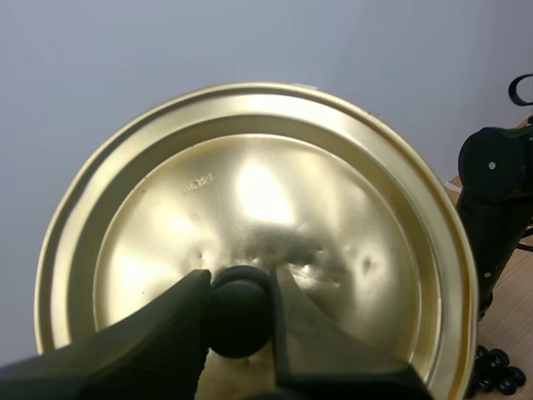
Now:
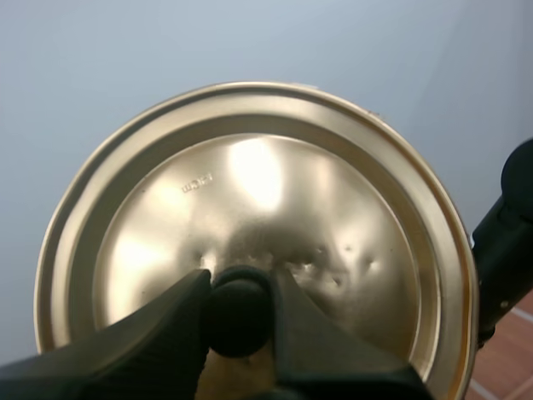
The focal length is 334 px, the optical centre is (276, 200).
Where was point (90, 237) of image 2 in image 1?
moved
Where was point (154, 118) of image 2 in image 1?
moved
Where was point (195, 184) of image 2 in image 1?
moved
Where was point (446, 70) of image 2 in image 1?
out of view
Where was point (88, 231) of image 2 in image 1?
moved
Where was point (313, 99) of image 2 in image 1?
moved
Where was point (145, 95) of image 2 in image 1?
out of view
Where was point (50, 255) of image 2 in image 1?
moved
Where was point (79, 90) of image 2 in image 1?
out of view
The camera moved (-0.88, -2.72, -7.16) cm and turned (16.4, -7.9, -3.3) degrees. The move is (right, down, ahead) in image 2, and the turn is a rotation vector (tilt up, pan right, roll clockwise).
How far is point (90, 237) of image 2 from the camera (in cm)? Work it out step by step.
Same point in image 1: it moved, so can't triangulate
Depth: about 14.1 cm
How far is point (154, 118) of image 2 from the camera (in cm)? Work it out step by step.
Same point in image 1: it moved, so can't triangulate
Depth: about 13.7 cm
